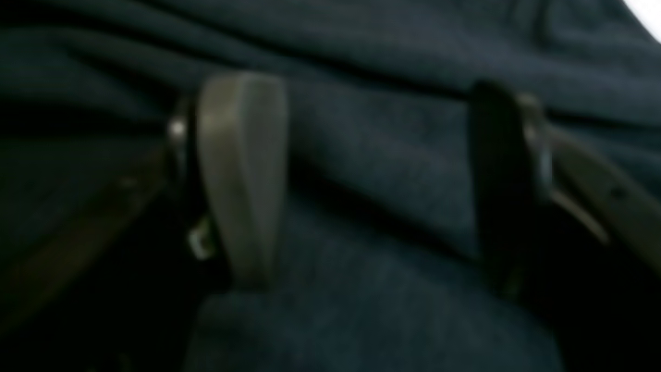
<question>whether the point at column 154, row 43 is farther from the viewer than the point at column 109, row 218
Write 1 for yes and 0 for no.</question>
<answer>1</answer>
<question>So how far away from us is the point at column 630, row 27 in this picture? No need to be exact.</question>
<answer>about 172 mm</answer>
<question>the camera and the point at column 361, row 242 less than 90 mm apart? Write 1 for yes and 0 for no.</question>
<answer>0</answer>
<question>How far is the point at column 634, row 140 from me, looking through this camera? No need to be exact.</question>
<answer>about 163 mm</answer>
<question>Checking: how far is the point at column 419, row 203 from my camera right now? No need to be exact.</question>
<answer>about 160 mm</answer>
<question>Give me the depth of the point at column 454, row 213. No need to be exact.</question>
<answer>about 160 mm</answer>
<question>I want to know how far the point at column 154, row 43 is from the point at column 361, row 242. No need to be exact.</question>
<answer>about 92 mm</answer>
